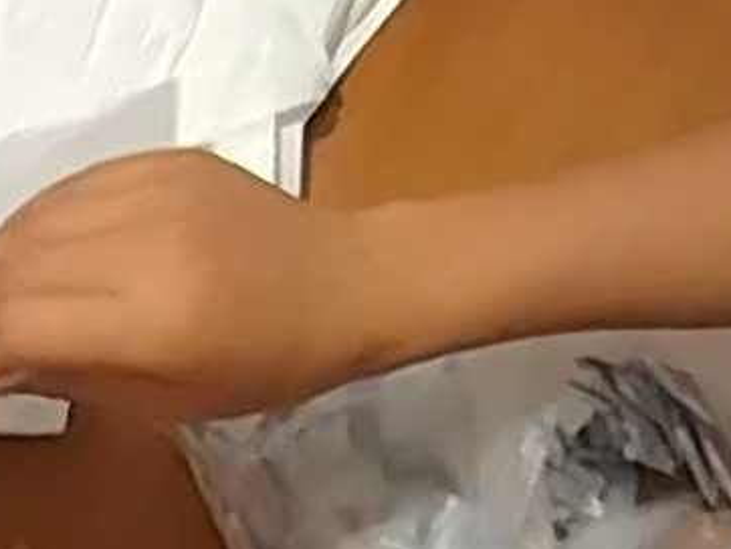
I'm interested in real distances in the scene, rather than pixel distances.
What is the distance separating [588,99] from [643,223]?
11.96 inches

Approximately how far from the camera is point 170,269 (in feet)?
1.230

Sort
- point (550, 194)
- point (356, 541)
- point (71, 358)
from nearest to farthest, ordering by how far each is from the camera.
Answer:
1. point (71, 358)
2. point (550, 194)
3. point (356, 541)

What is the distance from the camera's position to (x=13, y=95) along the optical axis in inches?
25.00

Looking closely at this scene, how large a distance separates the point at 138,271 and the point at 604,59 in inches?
14.59

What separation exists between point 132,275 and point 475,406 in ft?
0.600

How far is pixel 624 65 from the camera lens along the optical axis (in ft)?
2.239

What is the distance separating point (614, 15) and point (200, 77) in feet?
0.645

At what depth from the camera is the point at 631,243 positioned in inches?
15.94

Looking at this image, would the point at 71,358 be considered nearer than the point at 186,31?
Yes

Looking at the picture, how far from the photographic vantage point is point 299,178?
2.037ft

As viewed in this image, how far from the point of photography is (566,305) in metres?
0.414

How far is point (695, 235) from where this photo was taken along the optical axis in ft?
1.318

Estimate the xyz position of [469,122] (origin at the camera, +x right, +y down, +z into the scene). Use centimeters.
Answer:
(5.2, -7.6, 72.4)

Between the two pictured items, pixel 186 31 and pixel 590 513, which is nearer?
pixel 590 513

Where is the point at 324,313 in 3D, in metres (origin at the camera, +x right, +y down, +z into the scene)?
(-0.011, 0.011, 0.398)

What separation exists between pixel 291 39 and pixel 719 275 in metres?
0.278

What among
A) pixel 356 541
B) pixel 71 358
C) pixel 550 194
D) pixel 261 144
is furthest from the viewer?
pixel 261 144

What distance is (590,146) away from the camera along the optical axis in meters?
0.703

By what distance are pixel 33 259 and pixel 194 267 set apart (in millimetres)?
43

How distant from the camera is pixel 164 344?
37.1cm

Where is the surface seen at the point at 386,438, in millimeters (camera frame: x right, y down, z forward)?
(8, 59, 512)

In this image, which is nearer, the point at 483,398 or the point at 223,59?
the point at 483,398
